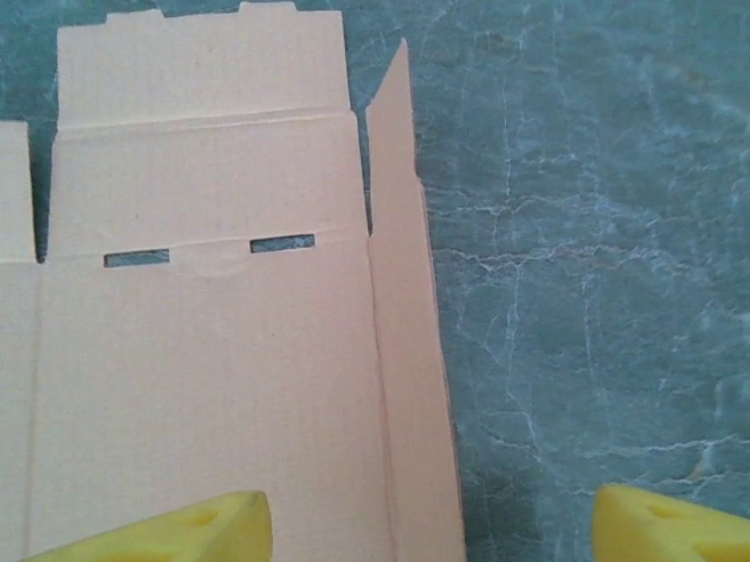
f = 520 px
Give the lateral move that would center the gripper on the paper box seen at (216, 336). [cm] 6.4 cm to the left
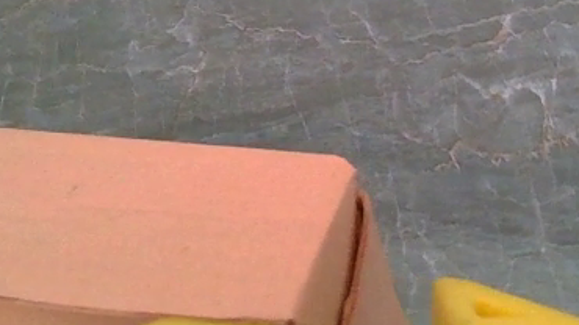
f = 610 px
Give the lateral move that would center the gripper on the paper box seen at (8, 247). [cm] 5.6 cm to the left
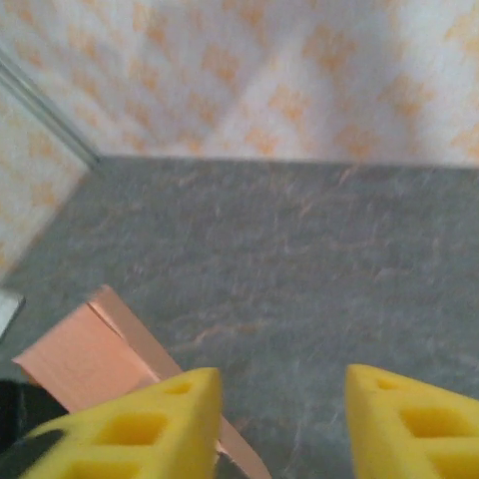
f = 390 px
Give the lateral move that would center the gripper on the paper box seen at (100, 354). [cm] 8.6 cm to the left
